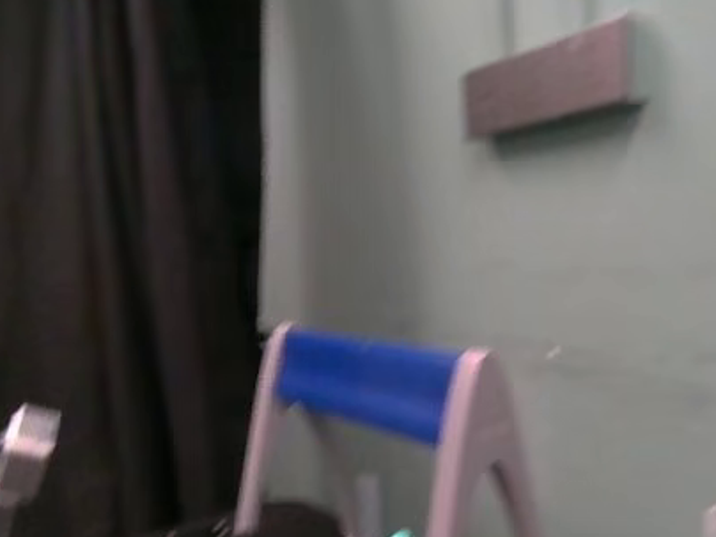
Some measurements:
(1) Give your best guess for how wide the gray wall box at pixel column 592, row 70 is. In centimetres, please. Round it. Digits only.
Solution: 9
